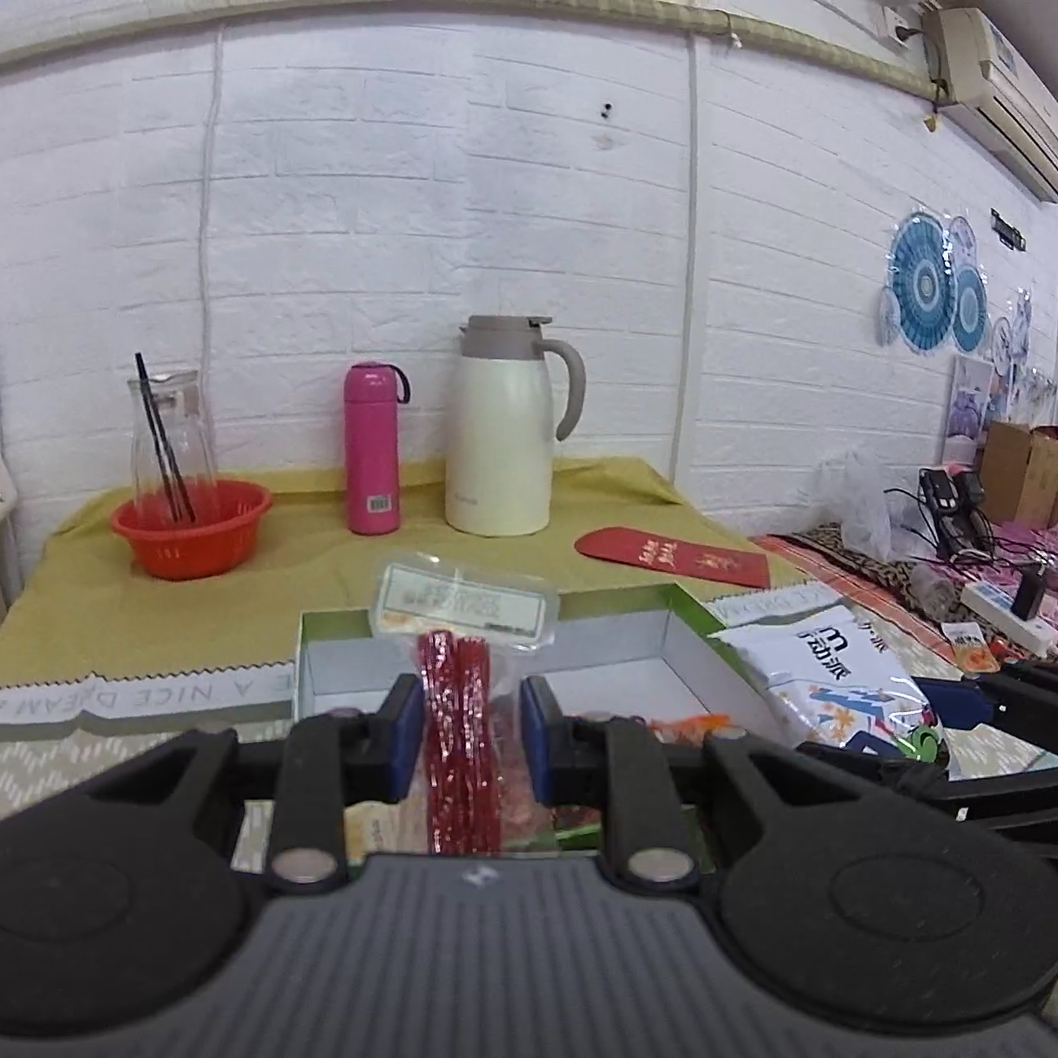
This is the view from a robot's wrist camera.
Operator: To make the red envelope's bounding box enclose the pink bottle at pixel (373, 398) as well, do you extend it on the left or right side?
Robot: left
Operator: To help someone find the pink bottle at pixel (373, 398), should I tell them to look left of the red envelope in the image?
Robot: yes
